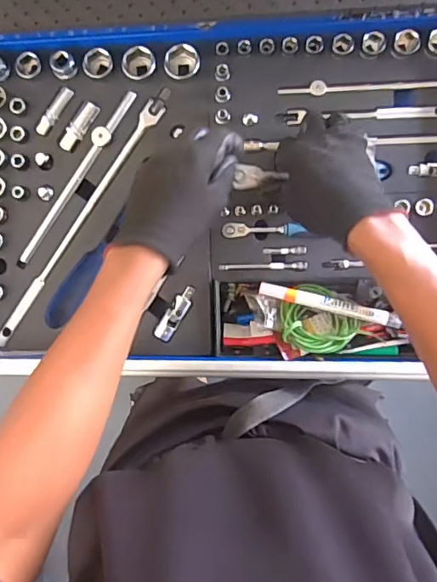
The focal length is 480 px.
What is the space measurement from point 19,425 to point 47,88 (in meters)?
0.416

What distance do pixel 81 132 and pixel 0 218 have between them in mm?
147

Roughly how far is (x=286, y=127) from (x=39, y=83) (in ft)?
1.024

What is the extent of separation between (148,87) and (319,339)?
1.186 feet

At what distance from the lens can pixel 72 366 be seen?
1.246 ft

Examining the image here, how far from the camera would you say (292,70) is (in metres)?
0.557

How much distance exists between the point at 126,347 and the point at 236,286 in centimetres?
22.2

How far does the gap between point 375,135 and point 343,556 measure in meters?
0.467

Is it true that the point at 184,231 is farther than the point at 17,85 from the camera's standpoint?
No

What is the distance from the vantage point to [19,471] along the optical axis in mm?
342

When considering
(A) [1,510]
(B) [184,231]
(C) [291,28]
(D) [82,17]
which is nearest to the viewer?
(A) [1,510]

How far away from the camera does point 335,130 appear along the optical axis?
1.643 feet

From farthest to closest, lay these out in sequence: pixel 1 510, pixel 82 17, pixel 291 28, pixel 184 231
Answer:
pixel 291 28 → pixel 82 17 → pixel 184 231 → pixel 1 510

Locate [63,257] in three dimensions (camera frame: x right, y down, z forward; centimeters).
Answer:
(-19.5, -4.4, 57.9)

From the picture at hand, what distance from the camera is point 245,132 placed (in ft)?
1.861

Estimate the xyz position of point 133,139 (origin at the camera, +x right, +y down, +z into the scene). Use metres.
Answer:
(-0.106, -0.188, 0.568)

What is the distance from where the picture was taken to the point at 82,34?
545 millimetres

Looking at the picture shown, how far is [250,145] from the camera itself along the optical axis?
0.562 meters

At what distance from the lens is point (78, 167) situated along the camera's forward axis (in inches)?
22.43

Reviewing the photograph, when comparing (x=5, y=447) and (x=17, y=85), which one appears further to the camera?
(x=17, y=85)

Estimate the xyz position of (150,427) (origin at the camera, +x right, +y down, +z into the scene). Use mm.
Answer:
(-75, 145, 523)

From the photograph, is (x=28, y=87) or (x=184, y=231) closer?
(x=184, y=231)

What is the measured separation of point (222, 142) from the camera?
44.6 cm
